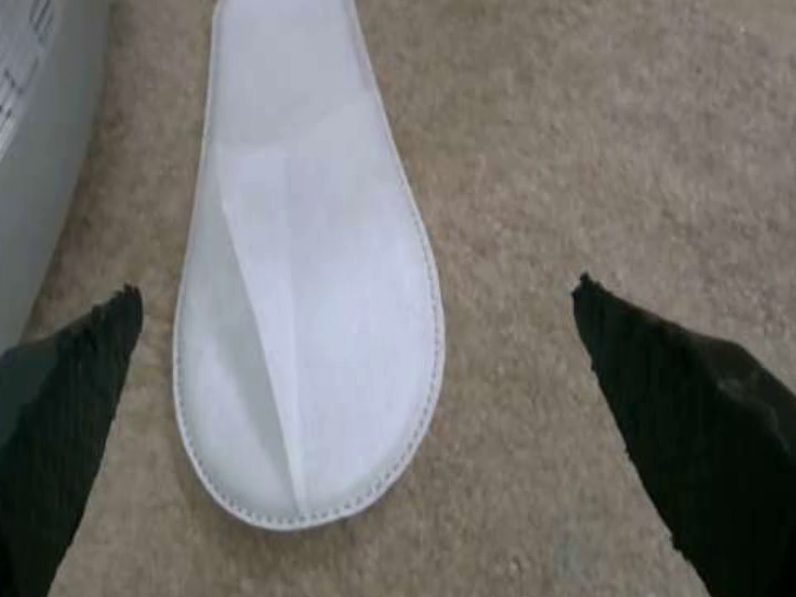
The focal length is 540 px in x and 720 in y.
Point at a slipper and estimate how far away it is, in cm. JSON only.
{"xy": [307, 274], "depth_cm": 21.3}
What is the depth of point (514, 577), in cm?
16.3
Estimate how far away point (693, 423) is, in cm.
8.3
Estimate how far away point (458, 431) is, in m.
0.189
